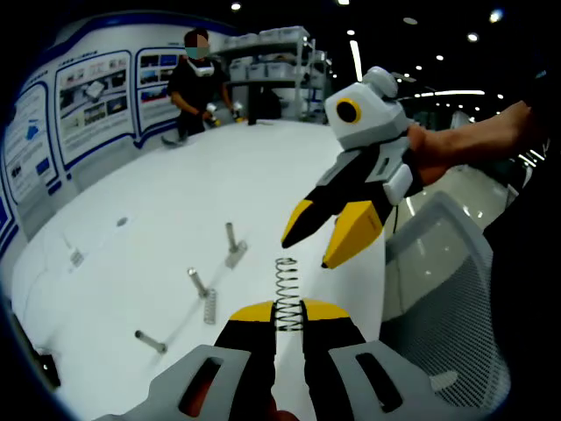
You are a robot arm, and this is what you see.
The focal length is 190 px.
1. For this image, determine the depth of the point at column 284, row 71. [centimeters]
about 186.4 cm
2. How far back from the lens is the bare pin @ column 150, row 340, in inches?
about 5.3 in
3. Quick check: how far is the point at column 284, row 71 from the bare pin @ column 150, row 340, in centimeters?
about 263.3 cm
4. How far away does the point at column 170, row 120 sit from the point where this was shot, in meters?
about 1.873 m
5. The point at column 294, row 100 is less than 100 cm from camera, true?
no
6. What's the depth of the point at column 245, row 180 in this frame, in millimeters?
about 537 mm
